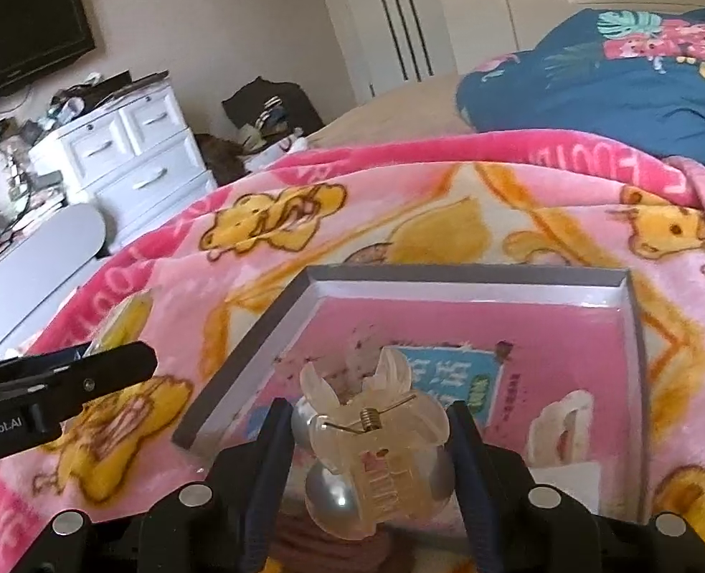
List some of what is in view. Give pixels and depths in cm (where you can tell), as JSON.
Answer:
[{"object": "brown hair tie", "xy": [343, 550]}, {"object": "printed card", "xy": [445, 385], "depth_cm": 30.7}]

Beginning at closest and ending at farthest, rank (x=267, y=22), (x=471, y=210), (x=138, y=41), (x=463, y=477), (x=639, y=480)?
(x=463, y=477) → (x=639, y=480) → (x=471, y=210) → (x=138, y=41) → (x=267, y=22)

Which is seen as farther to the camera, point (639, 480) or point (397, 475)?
point (639, 480)

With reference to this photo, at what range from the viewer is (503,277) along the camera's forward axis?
356mm

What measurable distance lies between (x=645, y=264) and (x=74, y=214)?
139.0 cm

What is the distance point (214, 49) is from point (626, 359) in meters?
2.402

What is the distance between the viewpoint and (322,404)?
108mm

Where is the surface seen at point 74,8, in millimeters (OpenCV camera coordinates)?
(-1098, -1100, 1212)

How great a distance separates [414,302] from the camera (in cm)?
40.3

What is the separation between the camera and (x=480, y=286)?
36.9 cm

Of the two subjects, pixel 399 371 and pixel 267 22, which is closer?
pixel 399 371

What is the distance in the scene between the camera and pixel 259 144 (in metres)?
1.855

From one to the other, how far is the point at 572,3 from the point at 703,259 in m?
2.369

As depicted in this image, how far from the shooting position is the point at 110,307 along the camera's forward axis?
55.4 cm

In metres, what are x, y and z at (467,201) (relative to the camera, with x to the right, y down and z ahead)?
(0.145, -0.109, 0.542)

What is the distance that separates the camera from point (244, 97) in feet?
7.095

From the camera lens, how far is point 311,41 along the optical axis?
2.818 meters

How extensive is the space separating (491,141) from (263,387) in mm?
449
